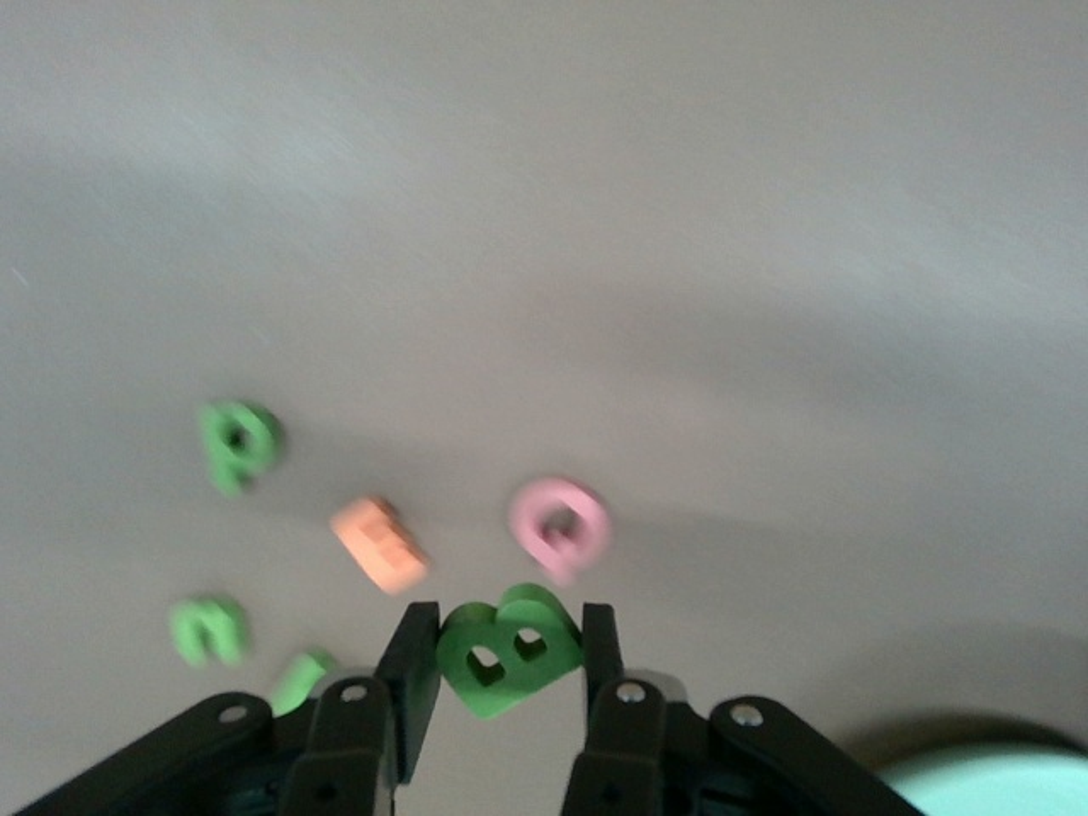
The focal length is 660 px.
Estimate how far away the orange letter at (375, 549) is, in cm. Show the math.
Real span ~ 2.3 cm
Endpoints: (356, 563), (404, 528)
Span in pixels = sqrt((404 - 356)**2 + (563 - 528)**2) = 59 px
Depth = focal length * real span / span in pixels = 660 * 2.3 / 59 = 25.7 cm
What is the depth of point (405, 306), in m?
0.24
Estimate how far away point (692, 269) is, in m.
0.23
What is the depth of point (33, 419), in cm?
25.1
